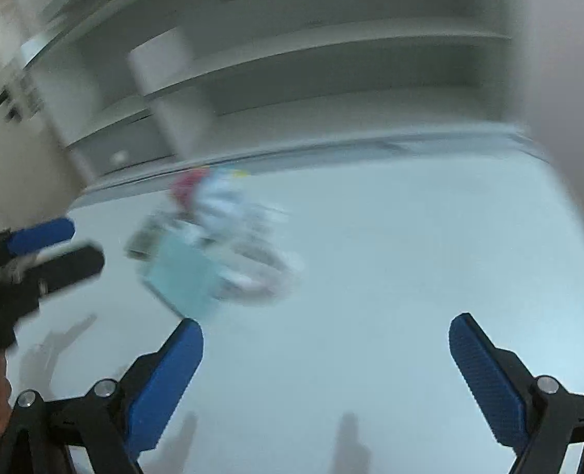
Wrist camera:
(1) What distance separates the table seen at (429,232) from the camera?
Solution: 245 mm
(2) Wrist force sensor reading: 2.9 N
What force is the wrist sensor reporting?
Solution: The wrist sensor is reporting a force of 2.9 N.
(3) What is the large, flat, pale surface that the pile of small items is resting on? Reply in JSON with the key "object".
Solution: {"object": "table"}
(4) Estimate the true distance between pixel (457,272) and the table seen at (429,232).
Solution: 46 mm
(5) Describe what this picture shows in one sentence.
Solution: A blurry cluster of small items, including a teal boxy one and some whitish ones, sits on a pale tabletop with light shelves behind it, while dark and blue gripper parts show at the edges of the view.
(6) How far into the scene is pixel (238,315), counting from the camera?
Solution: 244 mm
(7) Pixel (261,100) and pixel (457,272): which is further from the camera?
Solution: pixel (261,100)
